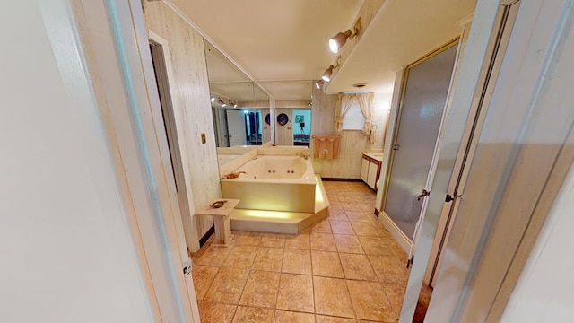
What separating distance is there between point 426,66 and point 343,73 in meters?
0.89

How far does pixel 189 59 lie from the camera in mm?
1817

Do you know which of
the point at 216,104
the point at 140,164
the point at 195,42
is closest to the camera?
the point at 140,164

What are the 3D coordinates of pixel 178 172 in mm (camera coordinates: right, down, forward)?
(-1101, 113, 1725)

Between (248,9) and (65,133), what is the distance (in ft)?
5.81

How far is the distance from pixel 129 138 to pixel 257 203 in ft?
7.17

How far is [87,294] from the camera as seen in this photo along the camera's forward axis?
498 mm

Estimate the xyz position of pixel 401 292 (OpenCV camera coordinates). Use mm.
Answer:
(988, 1128, 1475)

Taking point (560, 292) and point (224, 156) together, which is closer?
point (560, 292)

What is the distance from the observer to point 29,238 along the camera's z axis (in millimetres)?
473

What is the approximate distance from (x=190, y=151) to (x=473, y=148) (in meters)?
2.39

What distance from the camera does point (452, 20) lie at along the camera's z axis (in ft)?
3.72

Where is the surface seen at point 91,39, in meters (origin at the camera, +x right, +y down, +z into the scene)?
(-0.39, -0.24, 0.34)

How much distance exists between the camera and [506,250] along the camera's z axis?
36 cm

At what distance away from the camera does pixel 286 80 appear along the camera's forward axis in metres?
3.75

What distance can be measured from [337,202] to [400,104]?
1.82 metres

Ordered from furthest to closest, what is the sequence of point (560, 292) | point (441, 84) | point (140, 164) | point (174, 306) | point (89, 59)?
point (441, 84), point (174, 306), point (140, 164), point (89, 59), point (560, 292)

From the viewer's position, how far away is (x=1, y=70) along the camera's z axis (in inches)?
14.6

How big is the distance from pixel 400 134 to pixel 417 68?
28.7 inches

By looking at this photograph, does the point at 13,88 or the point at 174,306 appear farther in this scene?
the point at 174,306

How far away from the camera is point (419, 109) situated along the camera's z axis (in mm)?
1815

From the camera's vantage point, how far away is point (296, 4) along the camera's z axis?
1.50 m

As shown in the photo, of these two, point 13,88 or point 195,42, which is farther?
point 195,42
